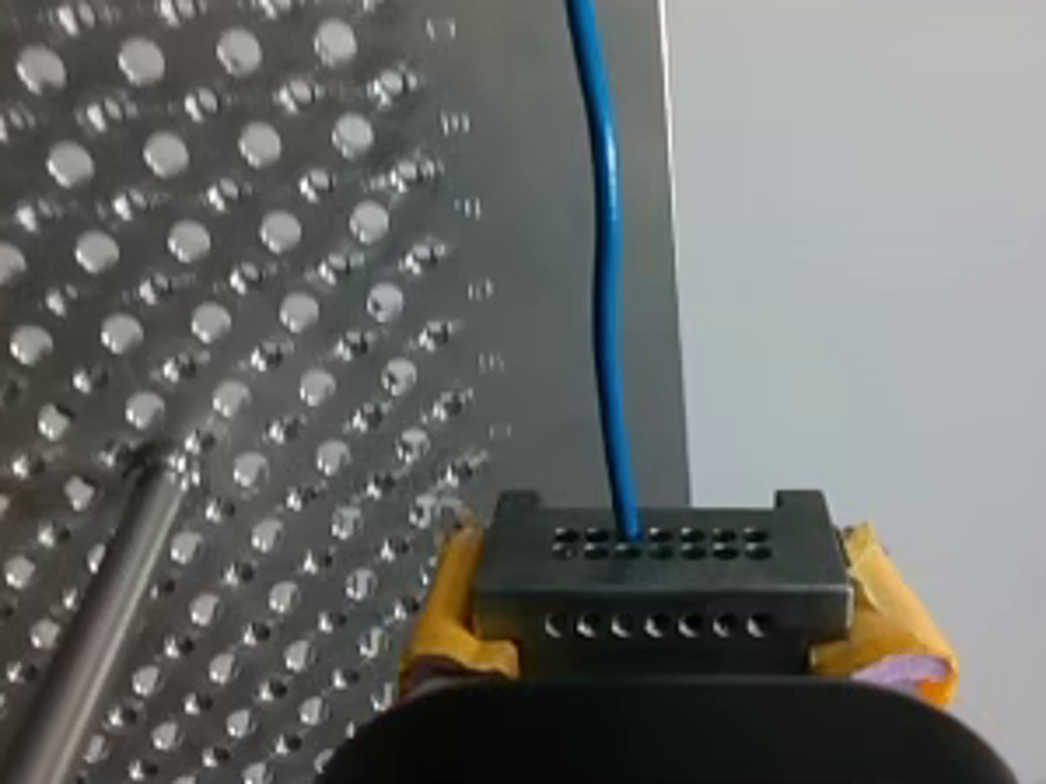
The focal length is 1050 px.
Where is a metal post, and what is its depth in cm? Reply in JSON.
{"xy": [103, 628], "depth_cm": 20.4}
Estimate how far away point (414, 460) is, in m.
0.27
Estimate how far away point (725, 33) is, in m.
0.72
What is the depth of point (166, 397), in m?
0.25
